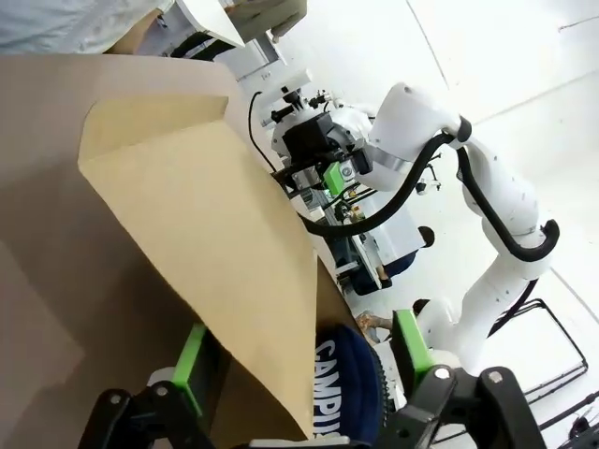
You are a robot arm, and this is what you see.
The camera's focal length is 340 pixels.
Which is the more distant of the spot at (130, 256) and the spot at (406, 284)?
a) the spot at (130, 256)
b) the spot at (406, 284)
b) the spot at (406, 284)
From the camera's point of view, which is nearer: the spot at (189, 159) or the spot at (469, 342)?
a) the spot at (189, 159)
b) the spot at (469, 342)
a) the spot at (189, 159)
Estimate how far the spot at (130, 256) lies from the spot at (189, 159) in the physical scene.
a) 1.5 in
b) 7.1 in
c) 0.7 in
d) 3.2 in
d) 3.2 in
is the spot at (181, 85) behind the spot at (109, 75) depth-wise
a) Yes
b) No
a) Yes
